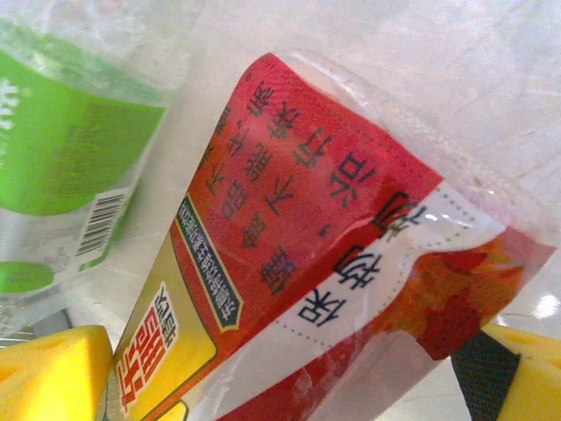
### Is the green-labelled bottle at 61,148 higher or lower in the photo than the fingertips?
Higher.

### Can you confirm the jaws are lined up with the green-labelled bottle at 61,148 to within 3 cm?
No.

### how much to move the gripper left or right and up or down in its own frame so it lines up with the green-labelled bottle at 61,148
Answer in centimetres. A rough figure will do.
6 cm left, then 5 cm up.

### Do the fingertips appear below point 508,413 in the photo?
No.

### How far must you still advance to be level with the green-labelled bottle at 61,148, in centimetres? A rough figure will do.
2 cm.

